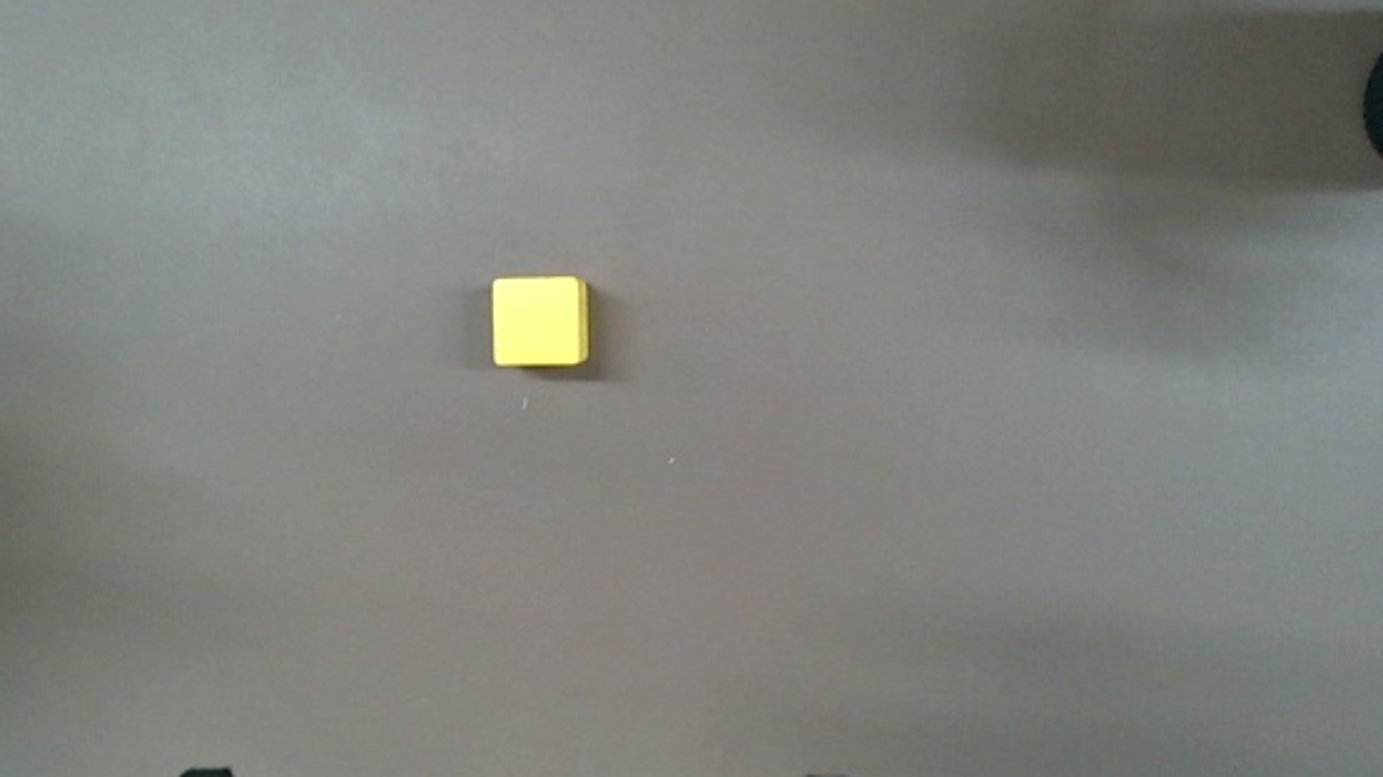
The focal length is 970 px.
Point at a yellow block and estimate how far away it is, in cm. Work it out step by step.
Pixel: (541, 322)
Opposite edges: (492, 322), (589, 322)
Size in the image = 589 - 492 = 97 px
Physical size ~ 5.6 cm
Depth = focal length * physical size / size in the image = 970 * 5.6 / 97 = 56.0 cm
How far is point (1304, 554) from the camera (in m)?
0.575
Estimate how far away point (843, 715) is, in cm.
61.6
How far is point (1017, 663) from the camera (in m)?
0.600
